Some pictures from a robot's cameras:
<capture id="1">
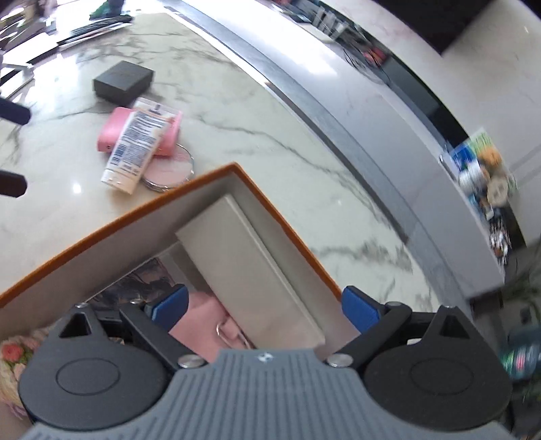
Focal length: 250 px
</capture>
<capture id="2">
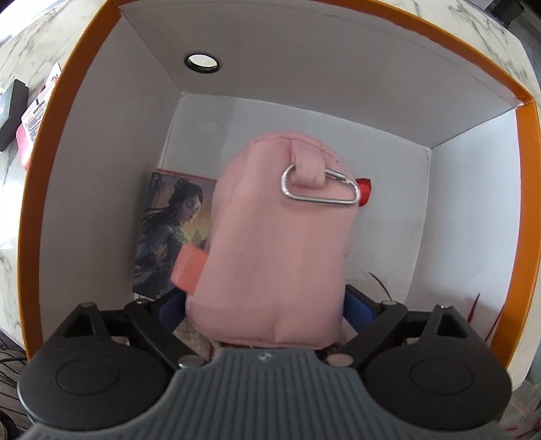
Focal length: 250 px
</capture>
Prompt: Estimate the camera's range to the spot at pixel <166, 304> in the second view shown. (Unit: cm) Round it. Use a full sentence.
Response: Measured from the camera, the spot at pixel <166, 304> in the second view shown is 10 centimetres away.

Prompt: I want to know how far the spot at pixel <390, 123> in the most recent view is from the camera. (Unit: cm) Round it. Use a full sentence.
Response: The scene depth at the spot at pixel <390, 123> in the most recent view is 16 centimetres.

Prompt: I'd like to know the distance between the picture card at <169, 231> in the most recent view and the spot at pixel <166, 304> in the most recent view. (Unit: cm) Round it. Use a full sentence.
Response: The segment joining the picture card at <169, 231> in the most recent view and the spot at pixel <166, 304> in the most recent view has a length of 6 centimetres.

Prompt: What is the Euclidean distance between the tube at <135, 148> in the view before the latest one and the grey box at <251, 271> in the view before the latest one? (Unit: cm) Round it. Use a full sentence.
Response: The distance from the tube at <135, 148> in the view before the latest one to the grey box at <251, 271> in the view before the latest one is 18 centimetres.

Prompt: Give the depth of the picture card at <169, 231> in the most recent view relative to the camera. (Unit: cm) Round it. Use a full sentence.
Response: The picture card at <169, 231> in the most recent view is at a depth of 15 centimetres.

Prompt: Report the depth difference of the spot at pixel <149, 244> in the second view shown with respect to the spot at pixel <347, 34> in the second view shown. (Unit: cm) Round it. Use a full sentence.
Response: The spot at pixel <149, 244> in the second view shown is farther from the camera than the spot at pixel <347, 34> in the second view shown by 6 centimetres.

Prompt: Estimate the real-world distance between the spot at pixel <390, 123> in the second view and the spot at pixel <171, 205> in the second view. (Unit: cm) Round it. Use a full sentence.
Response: Between the spot at pixel <390, 123> in the second view and the spot at pixel <171, 205> in the second view, the distance is 17 centimetres.

